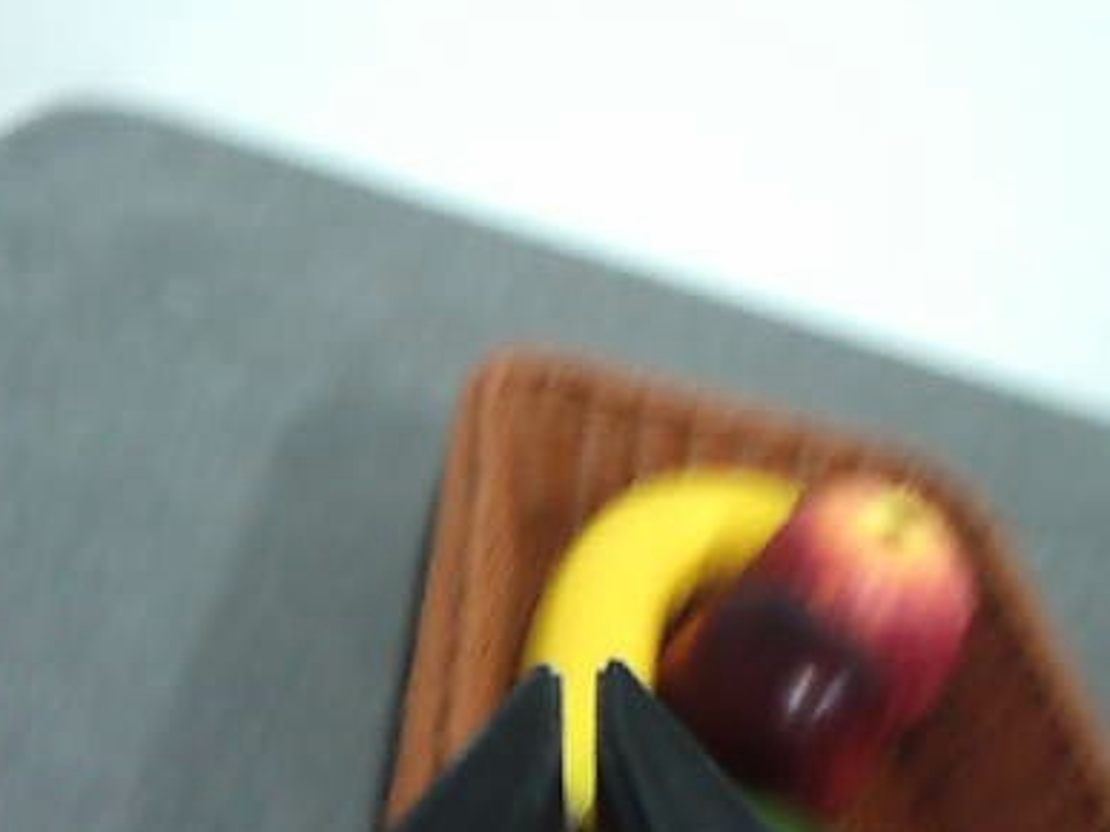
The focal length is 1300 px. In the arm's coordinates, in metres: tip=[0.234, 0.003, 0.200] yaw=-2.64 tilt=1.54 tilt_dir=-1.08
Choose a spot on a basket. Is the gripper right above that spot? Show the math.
Basket: at (477, 563)
Spot straight below the gripper: below the picture
Gap right in the picture ~ 0.001 m
Gap up in the picture ~ 0.199 m
Picture right, in the arm's axes = (cos(yaw), sin(yaw)) = (cos(-2.64), sin(-2.64)) = (-0.877, -0.481)
Picture up, in the arm's axes = (-sin(yaw), cos(yaw)) = (0.481, -0.877)
Move = gap right * picture right + gap up * picture up = 0.001 * (-0.877, -0.481) + 0.199 * (0.481, -0.877) = (0.095, -0.175) m
New position = tip + move = (0.234, 0.003) + (0.095, -0.175) = (0.329, -0.172) m
Distance to move = sqrt(0.095**2 + (-0.175)**2) = 0.199 m
Lined up (within 0.02 m)? 0.199 >= 0.02, so no
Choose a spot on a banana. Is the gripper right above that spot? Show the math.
Banana: at (632, 575)
Spot straight below the gripper: below the picture
Gap right in the picture ~ 0.049 m
Gap up in the picture ~ 0.232 m
Picture right, in the arm's axes = (cos(yaw), sin(yaw)) = (cos(-2.64), sin(-2.64)) = (-0.877, -0.481)
Picture up, in the arm's axes = (-sin(yaw), cos(yaw)) = (0.481, -0.877)
Move = gap right * picture right + gap up * picture up = 0.049 * (-0.877, -0.481) + 0.232 * (0.481, -0.877) = (0.069, -0.227) m
New position = tip + move = (0.234, 0.003) + (0.069, -0.227) = (0.303, -0.224) m
Distance to move = sqrt(0.069**2 + (-0.227)**2) = 0.237 m
Lined up (within 0.02 m)? 0.237 >= 0.02, so no
